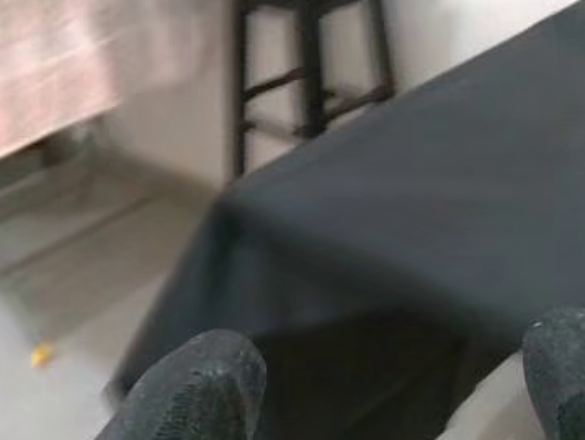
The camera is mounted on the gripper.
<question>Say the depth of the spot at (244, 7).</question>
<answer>99.8 cm.</answer>
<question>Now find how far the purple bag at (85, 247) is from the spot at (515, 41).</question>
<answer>This photo doesn't show any purple bag.</answer>
